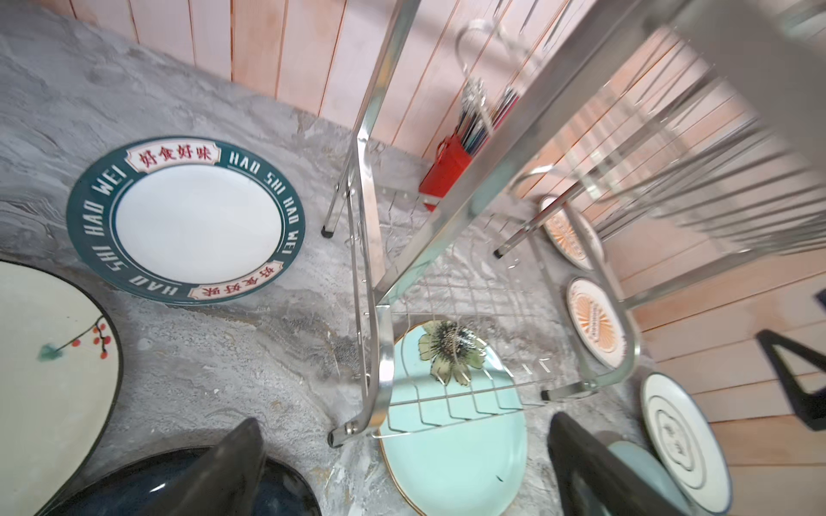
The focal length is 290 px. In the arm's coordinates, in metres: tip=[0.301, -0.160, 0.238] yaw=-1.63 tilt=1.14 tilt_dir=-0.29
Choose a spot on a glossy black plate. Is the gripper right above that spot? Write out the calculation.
Glossy black plate: at (121, 493)
Where the gripper would land: (295, 467)
Error right in the image ≈ -0.111 m
Error up in the image ≈ -0.015 m
Image right, in the arm's axes = (cos(yaw), sin(yaw)) = (cos(-1.63), sin(-1.63)) = (-0.059, -0.998)
Image up, in the arm's axes = (-sin(yaw), cos(yaw)) = (0.998, -0.059)
Move = error right × image right + error up × image up = -0.111 × (-0.059, -0.998) + (-0.015) × (0.998, -0.059) = (-0.008, 0.112) m
New position = tip + move = (0.301, -0.160) + (-0.008, 0.112) = (0.293, -0.048) m
Length of the move = √((-0.008)² + 0.112²) = 0.112 m
Lined up (within 0.02 m)? 0.112 ≥ 0.02, so no
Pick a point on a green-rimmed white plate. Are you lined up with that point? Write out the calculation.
Green-rimmed white plate: at (185, 216)
Where the gripper would land: (295, 467)
Error right in the image ≈ -0.157 m
Error up in the image ≈ 0.214 m
Image right, in the arm's axes = (cos(yaw), sin(yaw)) = (cos(-1.63), sin(-1.63)) = (-0.059, -0.998)
Image up, in the arm's axes = (-sin(yaw), cos(yaw)) = (0.998, -0.059)
Move = error right × image right + error up × image up = -0.157 × (-0.059, -0.998) + 0.214 × (0.998, -0.059) = (0.223, 0.144) m
New position = tip + move = (0.301, -0.160) + (0.223, 0.144) = (0.524, -0.016) m
Length of the move = √(0.223² + 0.144²) = 0.265 m
Lined up (within 0.02 m)? 0.265 ≥ 0.02, so no
